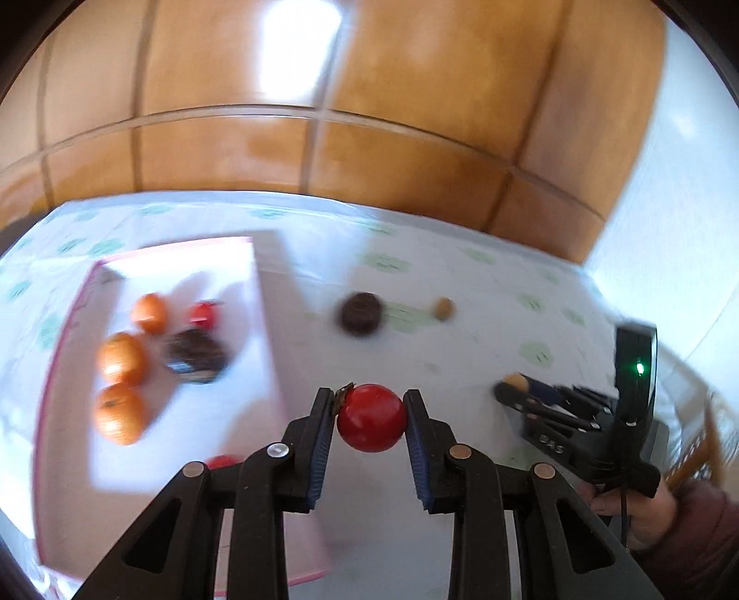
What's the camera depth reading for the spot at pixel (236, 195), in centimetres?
41.8 cm.
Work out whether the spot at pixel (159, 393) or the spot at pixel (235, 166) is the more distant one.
The spot at pixel (235, 166).
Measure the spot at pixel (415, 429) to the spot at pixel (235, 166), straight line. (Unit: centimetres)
53.1 cm.
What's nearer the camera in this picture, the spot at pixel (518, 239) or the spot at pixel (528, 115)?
The spot at pixel (528, 115).
